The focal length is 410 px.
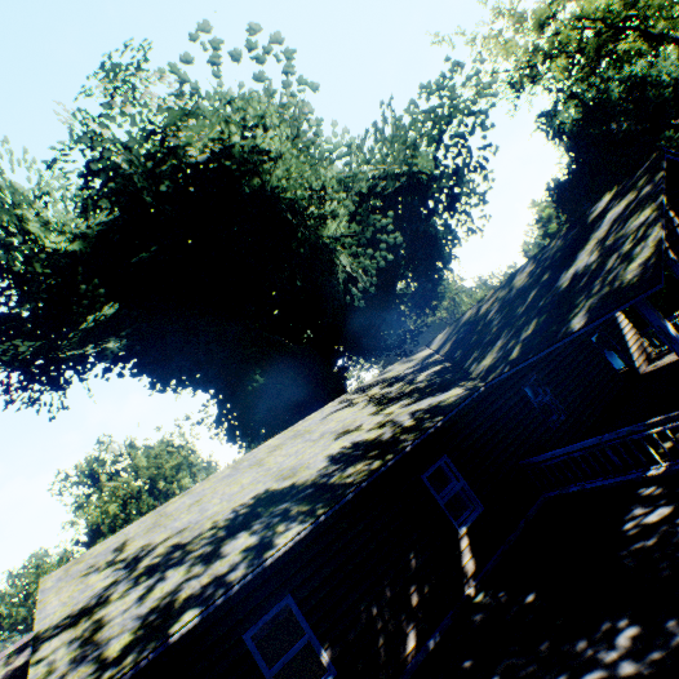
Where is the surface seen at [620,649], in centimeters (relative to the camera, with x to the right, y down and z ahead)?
(380, 421, 537)

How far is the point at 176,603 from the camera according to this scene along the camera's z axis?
6.22m

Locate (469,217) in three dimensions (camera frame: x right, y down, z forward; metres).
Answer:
(7.03, -6.56, 22.84)

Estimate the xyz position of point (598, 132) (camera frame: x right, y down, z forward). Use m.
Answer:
(39.97, -31.81, 65.73)

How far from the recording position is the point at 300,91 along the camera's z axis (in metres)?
22.5

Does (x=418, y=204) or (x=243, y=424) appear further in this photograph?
(x=243, y=424)

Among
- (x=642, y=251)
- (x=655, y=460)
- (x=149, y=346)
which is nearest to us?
(x=642, y=251)

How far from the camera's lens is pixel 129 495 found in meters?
44.4

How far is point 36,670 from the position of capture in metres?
6.02

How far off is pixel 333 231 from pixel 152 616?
15.4 m

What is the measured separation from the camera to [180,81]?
2159 cm

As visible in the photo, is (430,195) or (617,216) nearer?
(617,216)

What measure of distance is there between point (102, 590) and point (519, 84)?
3679 cm

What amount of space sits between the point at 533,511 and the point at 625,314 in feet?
51.4

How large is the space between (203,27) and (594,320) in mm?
23386

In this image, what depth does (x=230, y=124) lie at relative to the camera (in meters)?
16.5

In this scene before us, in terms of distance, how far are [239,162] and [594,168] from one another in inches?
3041

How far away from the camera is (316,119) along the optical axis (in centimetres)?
2197

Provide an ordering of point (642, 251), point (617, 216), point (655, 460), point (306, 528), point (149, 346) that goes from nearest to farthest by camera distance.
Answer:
point (306, 528) → point (642, 251) → point (655, 460) → point (617, 216) → point (149, 346)

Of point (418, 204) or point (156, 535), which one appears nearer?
point (156, 535)

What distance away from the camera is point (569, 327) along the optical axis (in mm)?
8497

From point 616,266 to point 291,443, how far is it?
30.9 ft

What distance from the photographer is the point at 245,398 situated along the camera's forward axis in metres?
27.9
